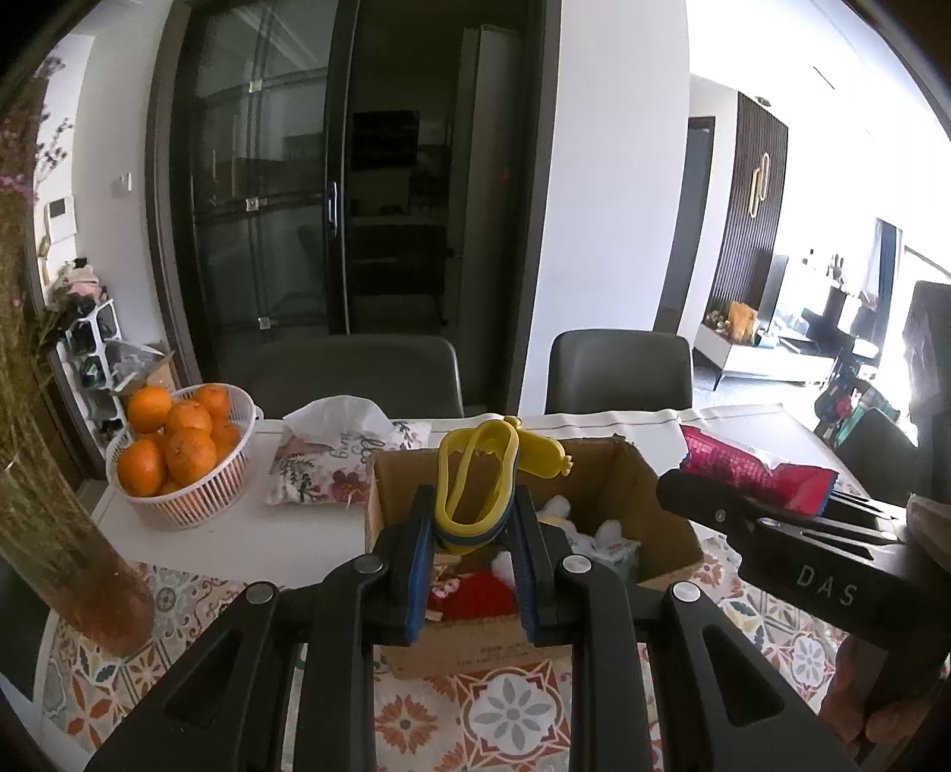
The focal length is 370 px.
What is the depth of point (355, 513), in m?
0.416
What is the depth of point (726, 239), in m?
2.022
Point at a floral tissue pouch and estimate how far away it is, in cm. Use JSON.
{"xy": [308, 472], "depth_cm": 39.6}
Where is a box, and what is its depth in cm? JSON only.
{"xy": [612, 483], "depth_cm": 34.2}
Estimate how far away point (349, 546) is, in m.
0.376
